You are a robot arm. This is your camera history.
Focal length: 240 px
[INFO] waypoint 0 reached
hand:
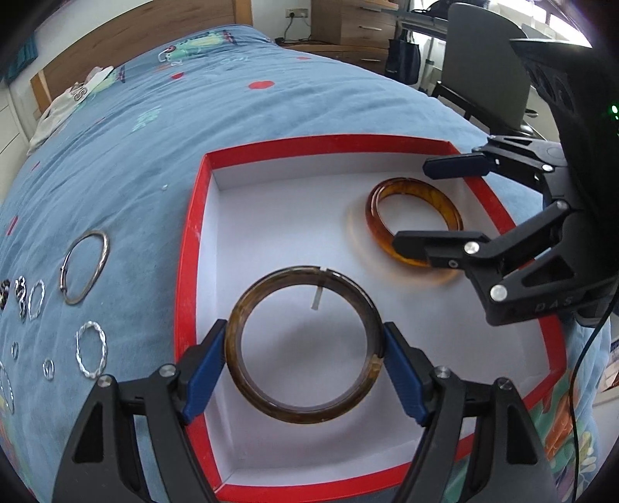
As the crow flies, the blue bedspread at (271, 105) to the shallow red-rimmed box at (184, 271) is 248 millimeters.
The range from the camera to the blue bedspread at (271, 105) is 250 millimeters.
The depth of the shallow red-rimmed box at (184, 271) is 104 millimeters.
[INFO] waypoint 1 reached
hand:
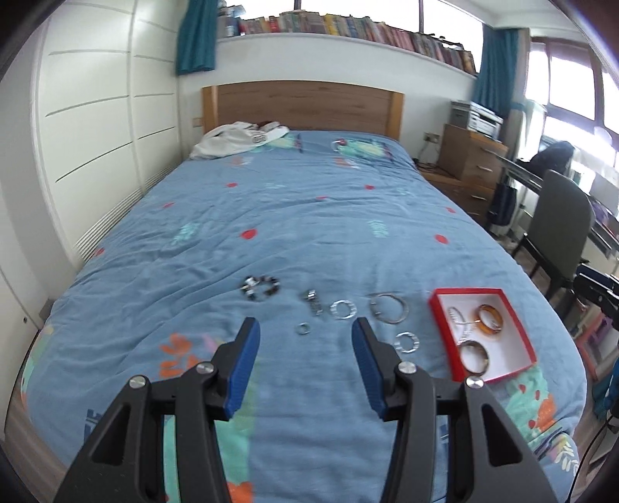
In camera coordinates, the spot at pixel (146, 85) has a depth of 953 millimeters.
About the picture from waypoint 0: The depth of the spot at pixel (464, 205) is 155 millimeters.
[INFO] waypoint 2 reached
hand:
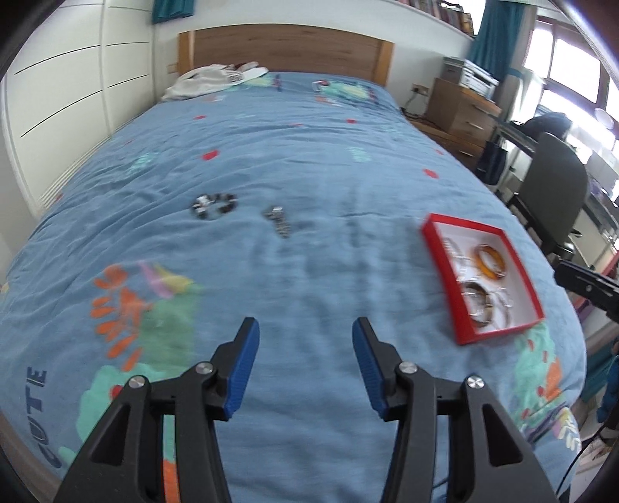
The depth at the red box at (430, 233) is 327 millimeters.
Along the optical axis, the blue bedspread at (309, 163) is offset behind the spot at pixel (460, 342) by 220 millimeters.
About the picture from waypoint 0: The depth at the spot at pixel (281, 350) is 114 millimeters.
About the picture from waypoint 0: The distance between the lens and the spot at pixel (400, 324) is 121 millimeters.
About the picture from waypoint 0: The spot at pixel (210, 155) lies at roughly 147 millimeters from the camera.
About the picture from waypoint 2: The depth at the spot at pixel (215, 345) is 214 millimeters.
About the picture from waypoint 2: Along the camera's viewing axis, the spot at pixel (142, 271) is 252 millimeters out.
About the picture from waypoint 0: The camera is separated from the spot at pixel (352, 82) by 303 millimeters.
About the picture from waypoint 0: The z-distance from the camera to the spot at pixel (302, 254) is 142 millimeters.
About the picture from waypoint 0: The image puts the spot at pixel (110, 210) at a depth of 160 millimeters.
